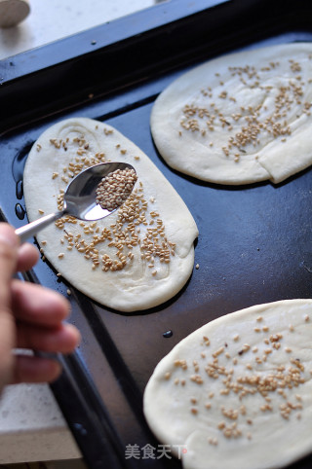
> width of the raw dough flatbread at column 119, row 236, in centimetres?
9.6 centimetres
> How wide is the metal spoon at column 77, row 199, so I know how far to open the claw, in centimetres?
2.9 centimetres
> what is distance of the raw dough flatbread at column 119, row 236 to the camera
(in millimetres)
520 millimetres
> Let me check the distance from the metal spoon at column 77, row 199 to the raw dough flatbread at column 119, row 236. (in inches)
1.5 inches
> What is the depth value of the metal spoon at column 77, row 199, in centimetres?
51.5 centimetres
